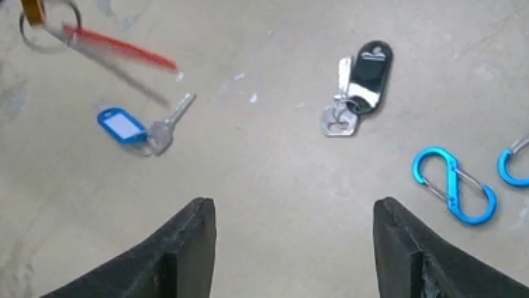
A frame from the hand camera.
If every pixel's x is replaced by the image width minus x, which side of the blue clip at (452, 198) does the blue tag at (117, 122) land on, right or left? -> right
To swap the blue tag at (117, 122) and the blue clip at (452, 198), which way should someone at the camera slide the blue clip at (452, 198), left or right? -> left
